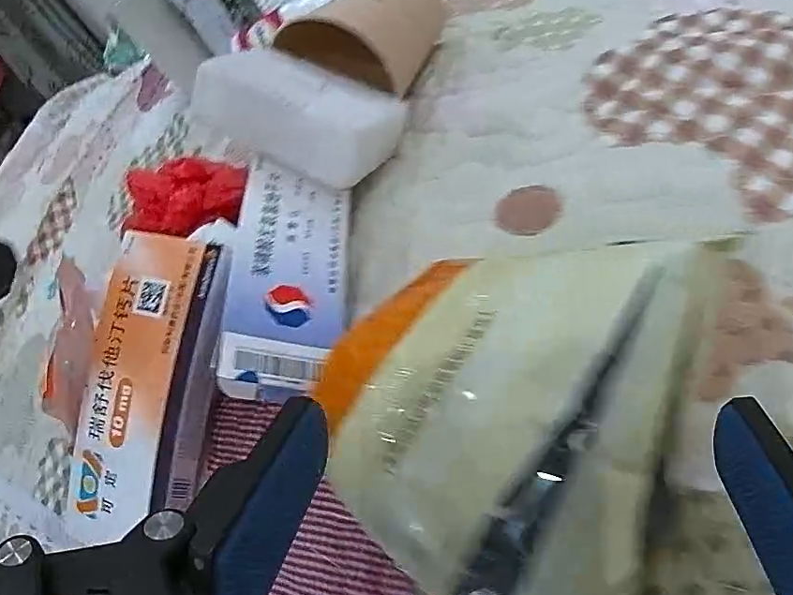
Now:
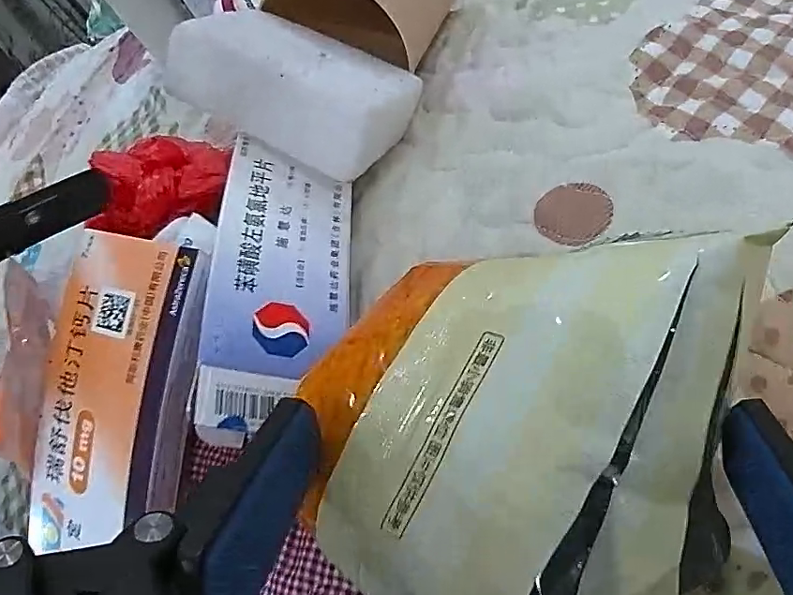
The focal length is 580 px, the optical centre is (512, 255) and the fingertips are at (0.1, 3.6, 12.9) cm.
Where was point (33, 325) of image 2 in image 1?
[80, 311]
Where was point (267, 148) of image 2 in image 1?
[279, 164]
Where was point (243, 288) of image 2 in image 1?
[258, 273]
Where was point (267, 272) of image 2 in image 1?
[278, 261]
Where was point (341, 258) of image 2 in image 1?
[340, 251]
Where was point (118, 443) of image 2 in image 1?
[153, 402]
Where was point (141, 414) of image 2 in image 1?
[173, 377]
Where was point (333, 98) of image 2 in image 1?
[332, 123]
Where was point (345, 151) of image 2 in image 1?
[343, 165]
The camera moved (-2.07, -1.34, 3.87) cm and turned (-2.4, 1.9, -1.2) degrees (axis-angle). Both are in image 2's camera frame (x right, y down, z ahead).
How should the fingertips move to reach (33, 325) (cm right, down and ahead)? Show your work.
Same point in image 1: (80, 311)
Lens distortion: too large to triangulate
Depth by eye ≈ 14.7 cm
Right of the camera ≈ -16.4 cm
Down from the camera ≈ 2.4 cm
From the fingertips = (right, down, depth) - fingertips = (-16.4, 2.4, 14.7) - (0.1, 3.6, 12.9) = (-16.5, -1.2, 1.8) cm
Between the fingers? no
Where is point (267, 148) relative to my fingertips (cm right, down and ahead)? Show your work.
Same point in image 1: (279, 164)
Lens distortion: noticeable, but triangulation still works here
Without the rotation = (279, 164) rotated by (2.4, -1.9, 1.2) degrees = (257, 132)
Disparity in y = 132 - 148 = -16 px
Pixels from centre = 132 - 255 = -123 px
Depth = (focal length × move down - pixels from centre × move ahead) / disparity = (580 × (-1.34) - (-123) × 3.87) / (-16) = (-777.2 - (-476.01)) / (-16) = -301.19 / (-16) = 18.8 cm
Right of the camera ≈ -8.6 cm
Down from the camera ≈ -3.7 cm
From the fingertips = (right, down, depth) - fingertips = (-8.6, -3.7, 18.8) - (0.1, 3.6, 12.9) = (-8.7, -7.3, 5.9) cm
Between the fingers? no
